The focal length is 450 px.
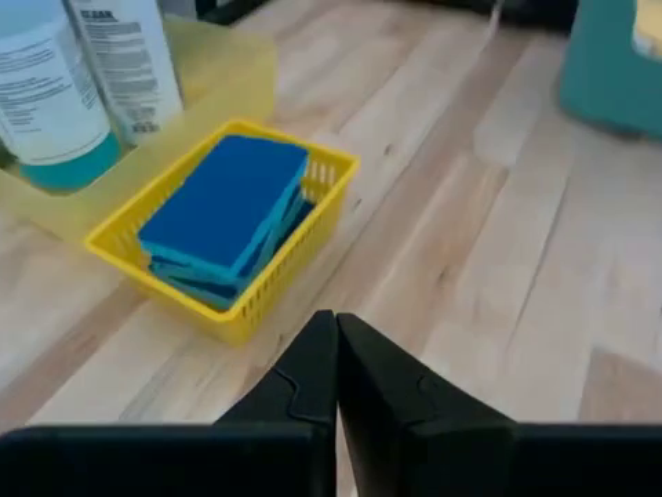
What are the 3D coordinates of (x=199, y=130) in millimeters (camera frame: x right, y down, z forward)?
(-107, -96, 356)

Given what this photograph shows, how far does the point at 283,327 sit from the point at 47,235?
0.700 ft

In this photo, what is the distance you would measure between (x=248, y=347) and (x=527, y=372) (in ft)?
0.55

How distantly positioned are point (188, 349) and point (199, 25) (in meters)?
0.33

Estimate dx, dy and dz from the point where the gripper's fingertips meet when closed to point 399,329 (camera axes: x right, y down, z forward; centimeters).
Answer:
(4.1, 3.2, 18.1)

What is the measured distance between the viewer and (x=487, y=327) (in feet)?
0.96

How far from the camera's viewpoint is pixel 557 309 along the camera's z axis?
30.1 centimetres

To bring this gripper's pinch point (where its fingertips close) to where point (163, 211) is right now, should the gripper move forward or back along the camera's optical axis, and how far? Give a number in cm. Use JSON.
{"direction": "forward", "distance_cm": 15.0}

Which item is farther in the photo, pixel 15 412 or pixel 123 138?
pixel 123 138

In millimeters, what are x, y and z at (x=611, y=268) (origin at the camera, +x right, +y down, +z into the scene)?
(194, 14, 324)

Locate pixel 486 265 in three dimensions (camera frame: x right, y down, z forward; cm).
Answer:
(10.9, 1.2, 32.5)

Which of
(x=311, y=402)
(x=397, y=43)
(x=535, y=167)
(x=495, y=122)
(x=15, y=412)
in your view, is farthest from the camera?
(x=397, y=43)

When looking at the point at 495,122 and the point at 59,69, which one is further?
the point at 495,122

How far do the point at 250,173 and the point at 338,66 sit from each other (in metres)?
0.29

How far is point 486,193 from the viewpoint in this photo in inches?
14.73

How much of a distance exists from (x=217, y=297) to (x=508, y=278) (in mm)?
198

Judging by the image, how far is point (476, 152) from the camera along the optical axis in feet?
1.35

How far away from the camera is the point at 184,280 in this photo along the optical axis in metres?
0.26

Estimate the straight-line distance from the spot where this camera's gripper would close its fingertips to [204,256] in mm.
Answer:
149

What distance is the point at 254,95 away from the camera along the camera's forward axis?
0.41m

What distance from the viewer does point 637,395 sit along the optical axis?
0.864 feet

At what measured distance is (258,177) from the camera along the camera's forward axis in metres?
0.28

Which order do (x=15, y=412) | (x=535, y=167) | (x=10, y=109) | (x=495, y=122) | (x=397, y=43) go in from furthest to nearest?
(x=397, y=43) > (x=495, y=122) > (x=535, y=167) > (x=10, y=109) > (x=15, y=412)

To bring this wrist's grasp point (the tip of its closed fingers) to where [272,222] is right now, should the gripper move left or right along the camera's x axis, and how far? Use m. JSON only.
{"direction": "left", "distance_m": 0.039}

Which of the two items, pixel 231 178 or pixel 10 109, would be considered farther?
pixel 10 109

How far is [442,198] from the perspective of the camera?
1.220 feet

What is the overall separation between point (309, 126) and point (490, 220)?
194mm
